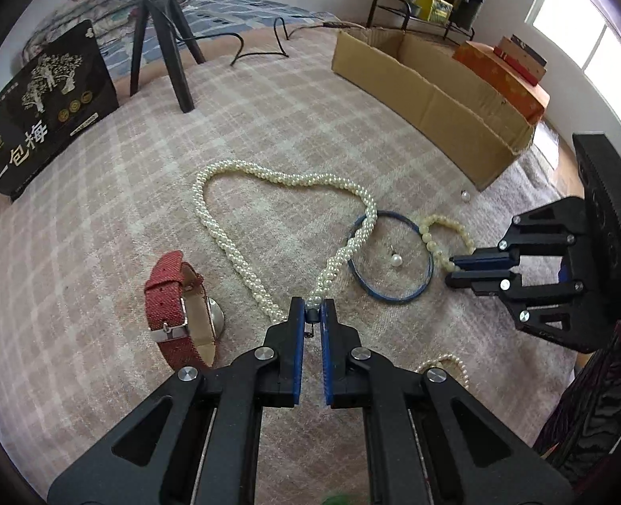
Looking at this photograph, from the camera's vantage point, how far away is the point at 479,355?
0.487 ft

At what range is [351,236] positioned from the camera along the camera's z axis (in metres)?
0.172

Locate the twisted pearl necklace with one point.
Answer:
(247, 168)

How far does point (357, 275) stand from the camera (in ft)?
0.525

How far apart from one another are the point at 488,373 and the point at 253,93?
357 millimetres

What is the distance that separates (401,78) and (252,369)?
0.279 meters

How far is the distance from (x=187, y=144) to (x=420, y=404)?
24.5 centimetres

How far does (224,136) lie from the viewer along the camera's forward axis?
7.81 inches

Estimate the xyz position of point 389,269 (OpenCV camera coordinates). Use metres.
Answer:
(0.055, 0.012, 0.167)

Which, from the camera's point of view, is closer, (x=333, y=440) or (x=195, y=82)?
(x=333, y=440)

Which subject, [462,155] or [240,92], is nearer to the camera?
[462,155]

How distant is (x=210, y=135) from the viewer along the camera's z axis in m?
0.197

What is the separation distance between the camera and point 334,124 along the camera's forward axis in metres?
0.218

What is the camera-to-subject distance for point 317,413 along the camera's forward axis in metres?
0.125

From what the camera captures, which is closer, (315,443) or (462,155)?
(315,443)

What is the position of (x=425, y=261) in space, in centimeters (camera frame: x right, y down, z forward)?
(8.7, 0.7, 17.3)

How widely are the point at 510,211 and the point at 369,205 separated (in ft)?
0.622

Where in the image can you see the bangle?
(390, 299)

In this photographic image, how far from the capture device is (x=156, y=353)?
0.408 feet

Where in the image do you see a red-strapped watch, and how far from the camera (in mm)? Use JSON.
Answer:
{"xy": [170, 307], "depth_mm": 91}
